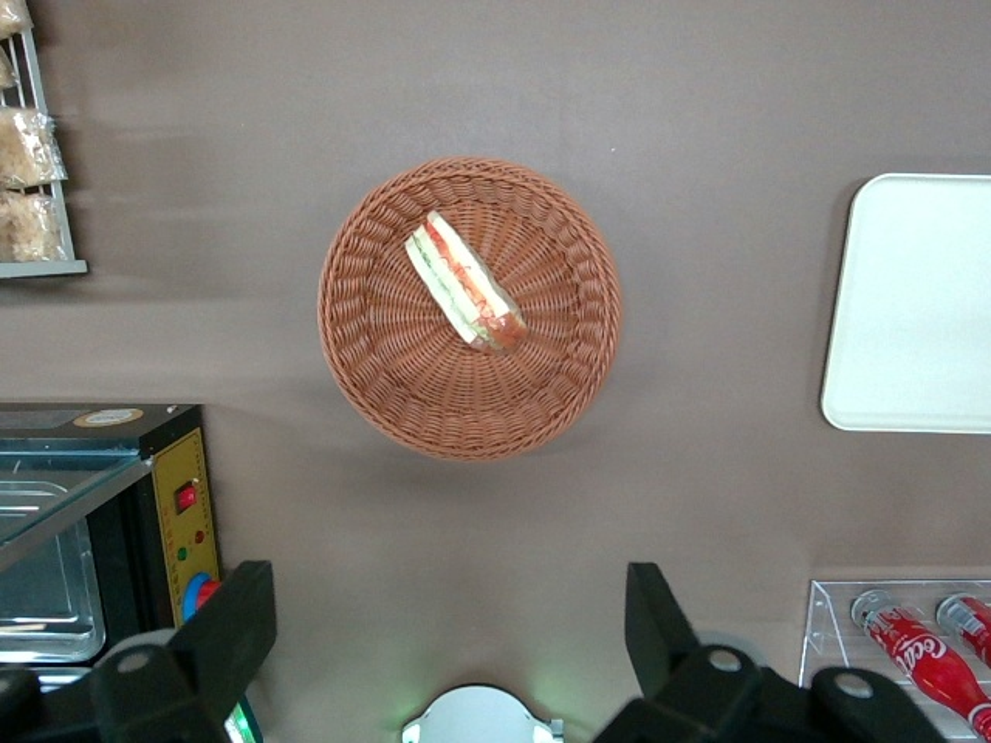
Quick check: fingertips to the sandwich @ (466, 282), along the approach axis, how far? 0.377 meters more.
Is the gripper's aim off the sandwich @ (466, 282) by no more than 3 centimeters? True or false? False
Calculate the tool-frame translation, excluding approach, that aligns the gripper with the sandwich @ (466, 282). Go 0.014 meters to the left and 0.075 meters up.
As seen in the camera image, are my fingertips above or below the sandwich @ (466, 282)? In the camera image, the fingertips are below the sandwich @ (466, 282).
